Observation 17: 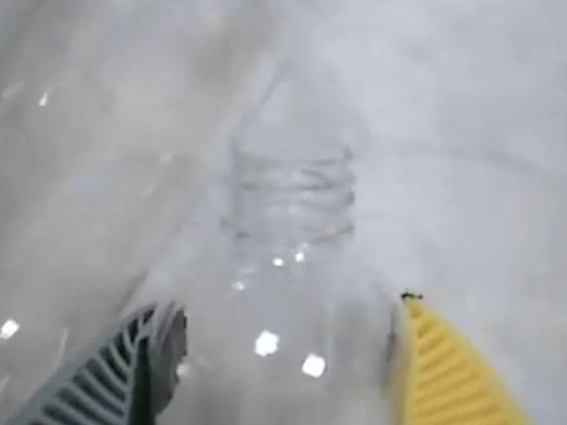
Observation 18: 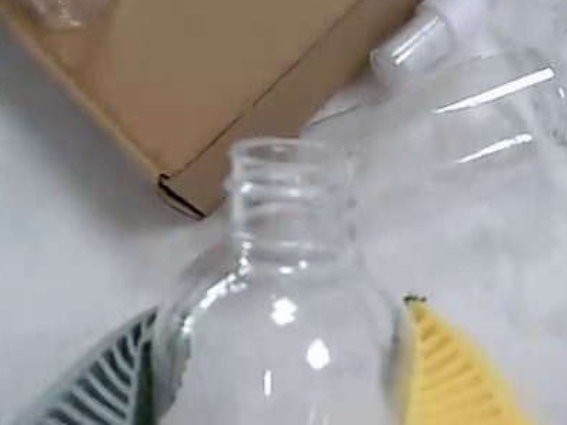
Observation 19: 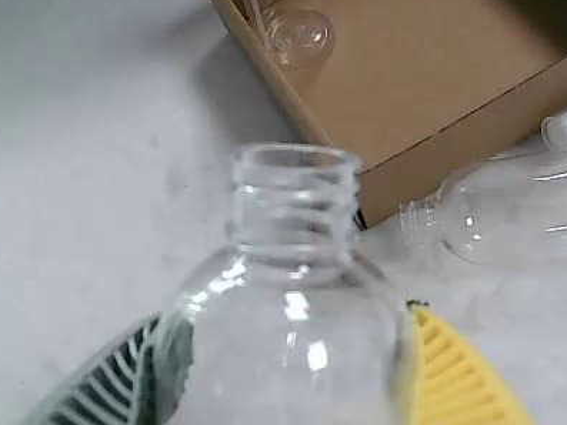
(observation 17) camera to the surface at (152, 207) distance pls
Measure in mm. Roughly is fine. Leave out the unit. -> 134
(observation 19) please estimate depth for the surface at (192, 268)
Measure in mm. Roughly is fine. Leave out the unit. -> 311
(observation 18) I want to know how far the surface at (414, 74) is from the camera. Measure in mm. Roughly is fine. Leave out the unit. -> 249
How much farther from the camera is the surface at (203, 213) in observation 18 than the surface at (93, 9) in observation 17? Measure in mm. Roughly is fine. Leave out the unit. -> 124
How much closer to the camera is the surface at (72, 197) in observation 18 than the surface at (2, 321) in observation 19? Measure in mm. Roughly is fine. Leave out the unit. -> 63
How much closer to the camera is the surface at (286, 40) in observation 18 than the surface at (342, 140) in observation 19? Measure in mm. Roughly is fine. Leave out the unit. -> 50
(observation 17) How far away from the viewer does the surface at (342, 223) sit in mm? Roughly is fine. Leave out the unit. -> 125
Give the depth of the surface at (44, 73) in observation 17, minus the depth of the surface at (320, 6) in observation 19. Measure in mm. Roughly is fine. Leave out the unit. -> -233
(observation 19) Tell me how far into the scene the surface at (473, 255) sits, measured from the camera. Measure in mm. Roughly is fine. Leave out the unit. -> 274
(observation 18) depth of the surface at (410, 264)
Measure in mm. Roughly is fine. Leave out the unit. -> 233
